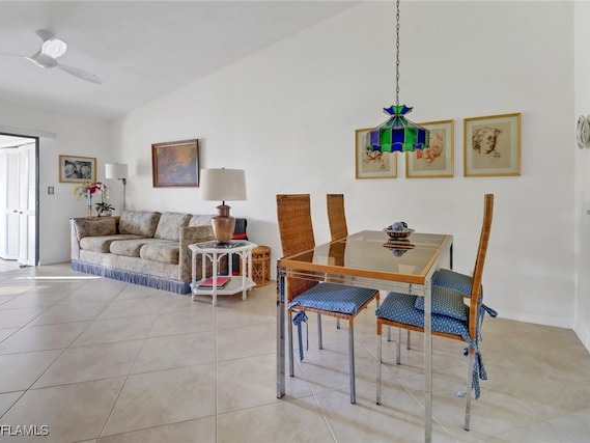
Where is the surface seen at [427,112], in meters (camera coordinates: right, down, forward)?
(1.28, -1.04, 3.11)

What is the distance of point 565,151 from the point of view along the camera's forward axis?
2.56m

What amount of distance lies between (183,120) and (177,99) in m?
0.35

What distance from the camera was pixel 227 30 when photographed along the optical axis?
3.59m

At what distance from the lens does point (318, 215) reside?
148 inches

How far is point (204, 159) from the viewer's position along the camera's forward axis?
4.79m

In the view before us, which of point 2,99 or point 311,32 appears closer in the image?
point 311,32

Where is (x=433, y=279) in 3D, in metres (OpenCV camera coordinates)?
(0.90, 0.38, 2.10)

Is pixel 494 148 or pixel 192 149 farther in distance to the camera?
pixel 192 149

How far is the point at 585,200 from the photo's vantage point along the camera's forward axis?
234 cm

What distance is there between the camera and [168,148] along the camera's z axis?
5.17 metres

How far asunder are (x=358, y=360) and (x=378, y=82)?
266cm

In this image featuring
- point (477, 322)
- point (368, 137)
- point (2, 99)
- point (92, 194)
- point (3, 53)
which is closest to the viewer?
point (477, 322)

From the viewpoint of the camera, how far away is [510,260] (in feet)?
9.29

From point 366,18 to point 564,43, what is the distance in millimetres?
1780

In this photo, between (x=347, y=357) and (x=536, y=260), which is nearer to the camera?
(x=347, y=357)

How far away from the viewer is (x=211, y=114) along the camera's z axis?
467 centimetres

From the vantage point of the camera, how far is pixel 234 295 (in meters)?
3.65

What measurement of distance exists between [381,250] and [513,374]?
110 centimetres

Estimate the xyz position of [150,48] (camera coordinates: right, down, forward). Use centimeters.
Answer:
(-160, -193, 374)

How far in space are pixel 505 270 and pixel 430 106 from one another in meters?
1.65

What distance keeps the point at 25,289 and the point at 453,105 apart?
16.3ft

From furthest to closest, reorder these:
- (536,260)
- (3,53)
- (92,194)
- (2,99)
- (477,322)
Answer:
1. (92,194)
2. (2,99)
3. (3,53)
4. (536,260)
5. (477,322)
